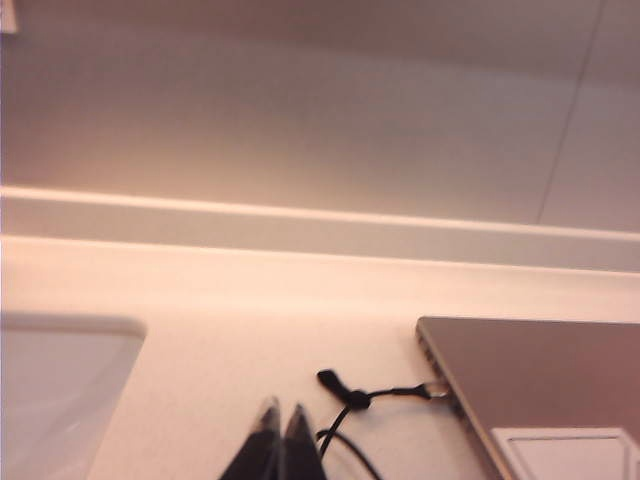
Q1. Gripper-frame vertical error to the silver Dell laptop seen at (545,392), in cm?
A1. Down by 17.1cm.

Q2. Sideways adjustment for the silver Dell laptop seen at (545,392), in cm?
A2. Right by 16.1cm.

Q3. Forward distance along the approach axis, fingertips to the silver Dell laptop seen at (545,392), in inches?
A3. 6.6in.

